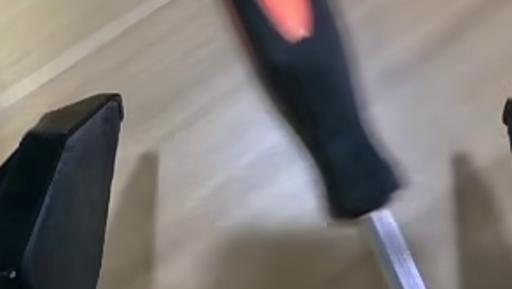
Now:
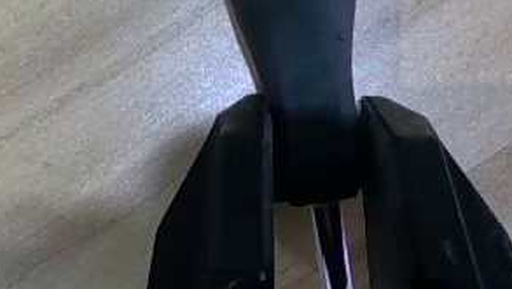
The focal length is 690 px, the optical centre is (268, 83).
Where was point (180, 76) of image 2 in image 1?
[239, 121]
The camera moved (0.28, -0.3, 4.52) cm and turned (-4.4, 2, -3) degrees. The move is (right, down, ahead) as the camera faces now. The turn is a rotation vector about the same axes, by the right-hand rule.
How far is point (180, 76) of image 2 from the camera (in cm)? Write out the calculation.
Match in image 1: (239, 121)
Lens distortion: small
With the camera's turn undone = (239, 121) rotated by (4.4, -2, 3) degrees = (214, 66)
Shift in x = 214 - 180 = 34 px
Pixels from centre = 214 - 268 = -54 px
Depth = (focal length * move right - pixels from centre * move ahead) / shift = (690 * 0.28 - (-54) * 4.52) / 34 = (193.2 - (-244.08)) / 34 = 437.28 / 34 = 12.9 cm
